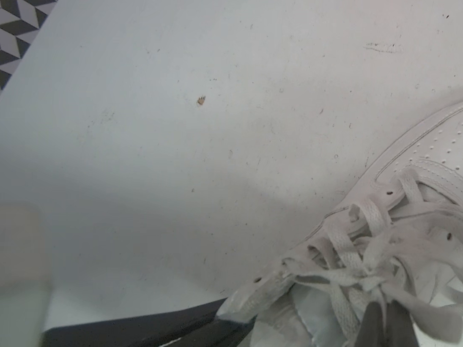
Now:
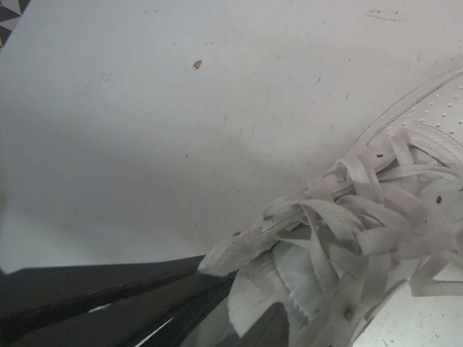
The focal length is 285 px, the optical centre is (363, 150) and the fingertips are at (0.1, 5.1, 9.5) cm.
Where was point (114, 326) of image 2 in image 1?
out of view
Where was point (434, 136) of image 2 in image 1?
[440, 172]
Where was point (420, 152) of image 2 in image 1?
[429, 189]
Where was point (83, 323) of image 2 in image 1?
out of view
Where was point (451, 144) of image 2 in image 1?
[458, 180]
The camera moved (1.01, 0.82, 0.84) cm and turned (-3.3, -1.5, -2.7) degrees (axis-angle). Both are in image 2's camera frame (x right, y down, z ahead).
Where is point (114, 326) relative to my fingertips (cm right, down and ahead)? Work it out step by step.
Match in image 1: out of view, so can't triangulate
Depth by eye: about 10.9 cm
Right of the camera: about -9.6 cm
Down from the camera: about 6.3 cm
From the fingertips = (right, down, depth) - fingertips = (-9.6, 6.3, 10.9) - (0.1, 5.1, 9.5) = (-9.7, 1.2, 1.4) cm
Between the fingers? no
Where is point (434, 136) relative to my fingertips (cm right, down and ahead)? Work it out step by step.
Match in image 1: (440, 172)
Lens distortion: small, but non-square pixels can throw off triangulation
Depth by eye: about 17.1 cm
Right of the camera = (x - centre x) * depth / focal length = (434 - 363) * 17.1 / 285 = 4.3 cm
Down from the camera = (y - centre y) * depth / focal length = (136 - 150) * 17.1 / 285 = -0.8 cm
From the fingertips = (right, down, depth) - fingertips = (4.3, -0.8, 17.1) - (0.1, 5.1, 9.5) = (4.2, -5.9, 7.6) cm
Between the fingers? no
